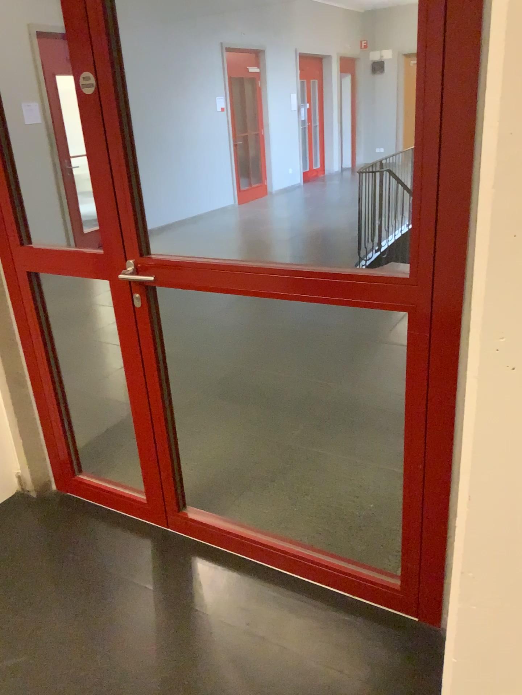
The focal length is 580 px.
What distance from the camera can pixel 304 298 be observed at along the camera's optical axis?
1.58 meters

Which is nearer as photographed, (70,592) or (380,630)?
(380,630)

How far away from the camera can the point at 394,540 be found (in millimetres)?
2135

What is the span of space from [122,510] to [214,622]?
0.69 m

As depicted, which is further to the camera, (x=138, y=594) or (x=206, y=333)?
(x=206, y=333)

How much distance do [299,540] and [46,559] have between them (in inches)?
37.1

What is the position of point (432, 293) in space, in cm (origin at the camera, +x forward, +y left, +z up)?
(142, -42, 11)

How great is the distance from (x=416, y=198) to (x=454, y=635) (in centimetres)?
93

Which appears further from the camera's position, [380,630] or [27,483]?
[27,483]

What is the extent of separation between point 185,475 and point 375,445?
2.95 ft

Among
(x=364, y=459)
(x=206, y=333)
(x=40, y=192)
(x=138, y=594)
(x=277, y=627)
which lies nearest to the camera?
(x=277, y=627)

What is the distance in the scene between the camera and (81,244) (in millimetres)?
2625

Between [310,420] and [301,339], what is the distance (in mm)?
1088

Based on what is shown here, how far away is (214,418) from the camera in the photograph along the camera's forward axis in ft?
10.1

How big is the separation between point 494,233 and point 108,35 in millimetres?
1427

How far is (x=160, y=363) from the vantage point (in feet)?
6.64

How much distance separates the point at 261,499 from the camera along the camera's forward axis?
2.43 metres

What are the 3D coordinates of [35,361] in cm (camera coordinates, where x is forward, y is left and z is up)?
(228, 88, -8)

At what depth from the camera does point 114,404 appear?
10.1 ft

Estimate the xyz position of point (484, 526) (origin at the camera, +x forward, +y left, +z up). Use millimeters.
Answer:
(860, -333, -278)

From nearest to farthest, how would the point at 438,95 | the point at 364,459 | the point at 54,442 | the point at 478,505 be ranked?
1. the point at 478,505
2. the point at 438,95
3. the point at 54,442
4. the point at 364,459

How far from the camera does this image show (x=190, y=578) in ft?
6.59

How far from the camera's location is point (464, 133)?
4.07 feet
